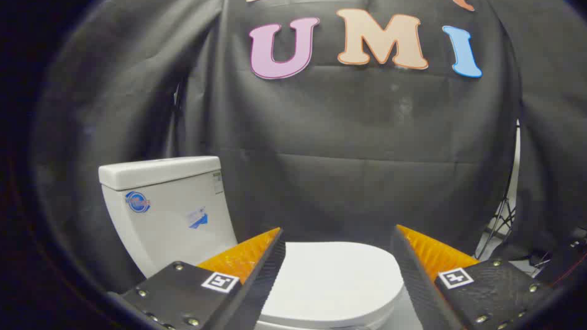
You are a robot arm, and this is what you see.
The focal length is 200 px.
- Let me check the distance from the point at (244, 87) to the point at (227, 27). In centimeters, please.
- Just about 45.2 cm.
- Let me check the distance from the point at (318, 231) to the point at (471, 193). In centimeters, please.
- Just about 62.5 cm.
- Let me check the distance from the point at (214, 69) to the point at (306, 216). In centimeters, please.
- Just about 82.6 cm.
